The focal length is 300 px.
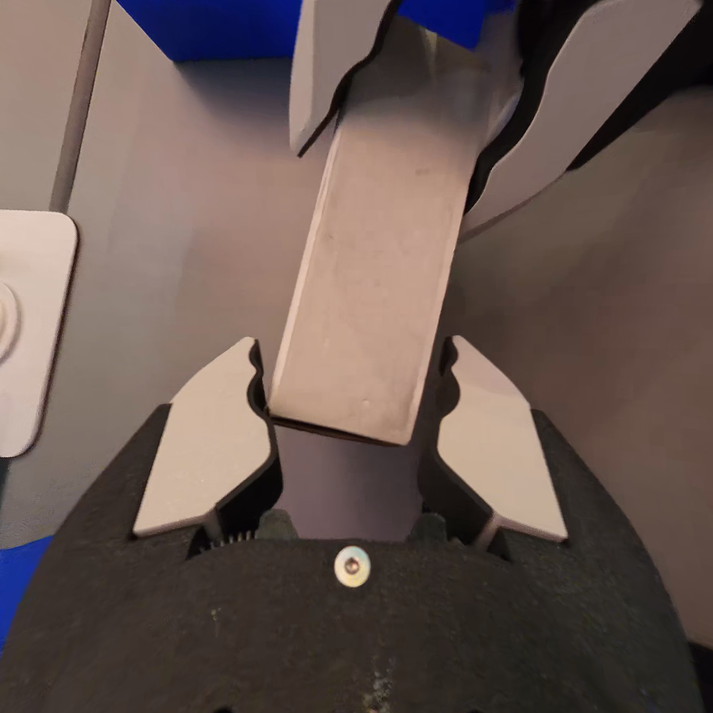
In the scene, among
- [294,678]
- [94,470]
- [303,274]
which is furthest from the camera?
[94,470]

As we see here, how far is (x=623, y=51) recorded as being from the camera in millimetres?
82

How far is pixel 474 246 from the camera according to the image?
8.08 inches

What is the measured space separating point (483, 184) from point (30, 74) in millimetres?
485

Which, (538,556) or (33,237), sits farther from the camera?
(33,237)

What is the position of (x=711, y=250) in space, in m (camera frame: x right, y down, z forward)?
(0.210, -0.063, 0.177)

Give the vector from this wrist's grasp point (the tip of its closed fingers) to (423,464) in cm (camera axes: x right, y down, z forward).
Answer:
(1.9, 3.8, -6.2)

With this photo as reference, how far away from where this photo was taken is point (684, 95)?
0.611 feet

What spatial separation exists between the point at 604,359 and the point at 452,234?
0.145 meters

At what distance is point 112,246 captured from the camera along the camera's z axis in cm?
26.7

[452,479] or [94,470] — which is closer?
[452,479]

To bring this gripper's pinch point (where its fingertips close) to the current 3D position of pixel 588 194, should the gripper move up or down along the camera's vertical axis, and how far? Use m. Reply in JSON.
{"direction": "up", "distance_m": 0.096}

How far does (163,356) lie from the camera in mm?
247

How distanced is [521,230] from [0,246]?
46.3 cm

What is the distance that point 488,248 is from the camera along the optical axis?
0.203m

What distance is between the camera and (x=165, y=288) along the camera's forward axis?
0.828 ft

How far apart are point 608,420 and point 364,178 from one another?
0.643ft

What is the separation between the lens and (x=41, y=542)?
20.9 centimetres

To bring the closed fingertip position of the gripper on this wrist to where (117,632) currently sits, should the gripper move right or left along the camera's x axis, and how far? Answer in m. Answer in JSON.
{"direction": "left", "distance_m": 0.032}

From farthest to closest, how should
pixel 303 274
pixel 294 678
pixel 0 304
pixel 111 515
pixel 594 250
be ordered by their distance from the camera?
pixel 0 304
pixel 594 250
pixel 303 274
pixel 111 515
pixel 294 678

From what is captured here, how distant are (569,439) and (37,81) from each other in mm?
576

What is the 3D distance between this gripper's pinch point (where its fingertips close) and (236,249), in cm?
15.8

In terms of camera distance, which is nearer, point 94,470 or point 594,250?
point 594,250

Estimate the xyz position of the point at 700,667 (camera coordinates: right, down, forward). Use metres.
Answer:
(0.180, 0.162, 0.156)

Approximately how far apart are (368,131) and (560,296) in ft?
0.521

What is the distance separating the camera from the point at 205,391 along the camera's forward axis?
0.092 metres

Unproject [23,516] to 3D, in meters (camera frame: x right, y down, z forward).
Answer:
(-0.288, 0.139, 0.259)
